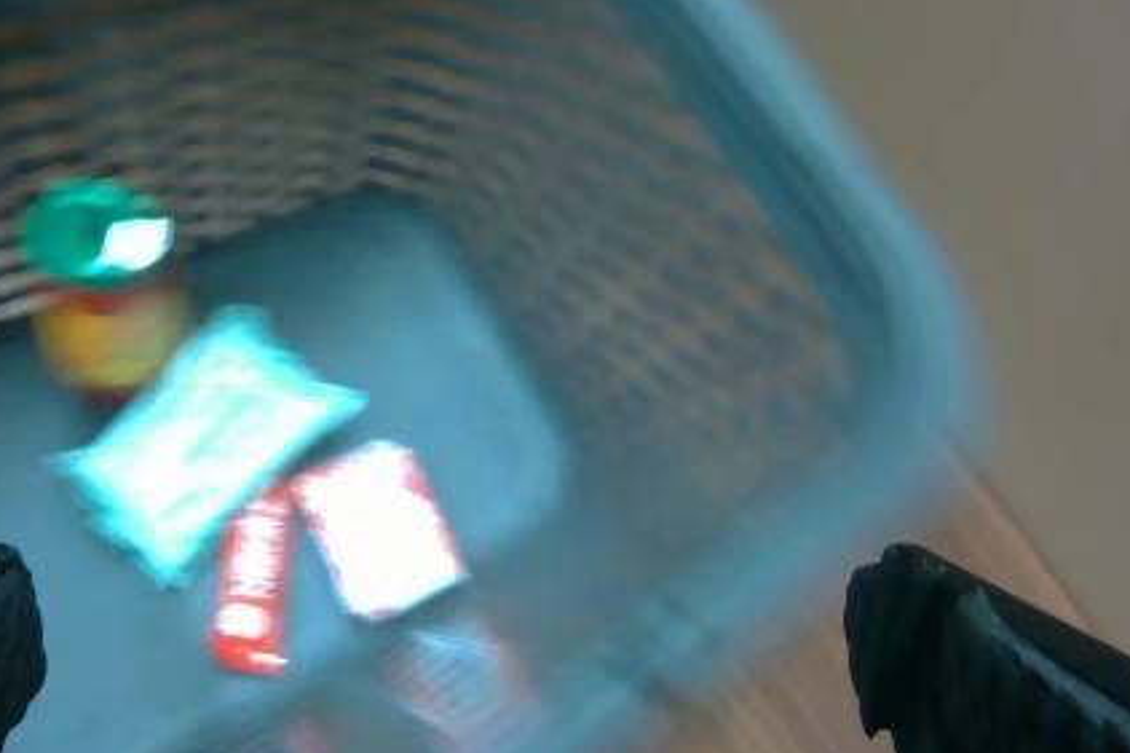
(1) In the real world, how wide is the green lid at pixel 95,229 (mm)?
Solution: 49 millimetres.
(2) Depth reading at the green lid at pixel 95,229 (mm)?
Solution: 322 millimetres.
